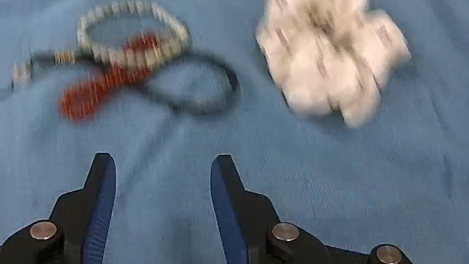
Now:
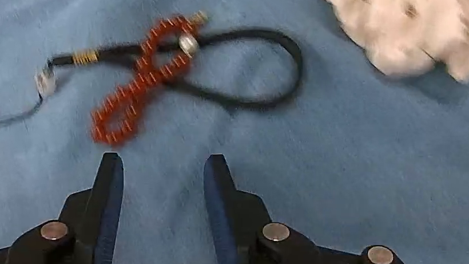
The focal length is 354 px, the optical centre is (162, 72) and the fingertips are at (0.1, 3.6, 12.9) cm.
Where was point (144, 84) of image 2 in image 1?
[110, 84]
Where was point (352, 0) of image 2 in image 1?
[280, 52]
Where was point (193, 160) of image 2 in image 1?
[141, 146]
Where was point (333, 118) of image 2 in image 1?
[250, 133]
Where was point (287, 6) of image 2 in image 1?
[230, 43]
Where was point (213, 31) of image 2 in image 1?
[173, 54]
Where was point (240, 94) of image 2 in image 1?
[183, 101]
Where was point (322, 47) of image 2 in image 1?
[251, 79]
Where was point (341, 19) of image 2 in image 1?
[269, 63]
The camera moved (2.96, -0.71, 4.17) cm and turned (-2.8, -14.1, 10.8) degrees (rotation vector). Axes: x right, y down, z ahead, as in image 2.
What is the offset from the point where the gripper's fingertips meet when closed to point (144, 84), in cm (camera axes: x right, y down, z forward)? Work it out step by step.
Same point in image 1: (110, 84)
Lens distortion: small
Without the rotation = (110, 84) rotated by (2.8, 14.1, -10.8) degrees = (199, 68)
Disparity in x = 199 - 144 = 55 px
Pixels from centre = 199 - 162 = 37 px
Depth = (focal length * move right - pixels from centre * move ahead) / disparity = (354 * 2.96 - 37 * 4.17) / 55 = (1047.84 - 154.29) / 55 = 893.55 / 55 = 16.2 cm
Right of the camera = (x - centre x) * depth / focal length = (144 - 162) * 16.2 / 354 = -0.8 cm
Down from the camera = (y - centre y) * depth / focal length = (84 - 72) * 16.2 / 354 = 0.5 cm
Offset = (right, down, depth) - fingertips = (-0.8, 0.5, 16.2) - (0.1, 3.6, 12.9) = (-0.9, -3.1, 3.3) cm
Between the fingers? no
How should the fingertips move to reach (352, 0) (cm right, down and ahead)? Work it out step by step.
Same point in image 1: (280, 52)
Lens distortion: too large to triangulate
Depth by eye ~ 12.6 cm
Right of the camera ~ 7.7 cm
Down from the camera ~ -2.9 cm
Offset = (right, down, depth) - fingertips = (7.7, -2.9, 12.6) - (0.1, 3.6, 12.9) = (7.6, -6.5, -0.3) cm
Between the fingers? no
